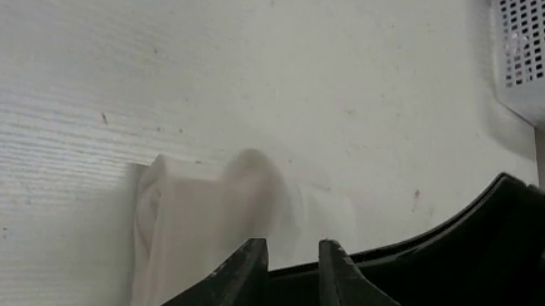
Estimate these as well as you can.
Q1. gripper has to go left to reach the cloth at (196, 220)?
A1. yes

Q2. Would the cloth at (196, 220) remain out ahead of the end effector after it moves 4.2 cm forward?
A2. yes

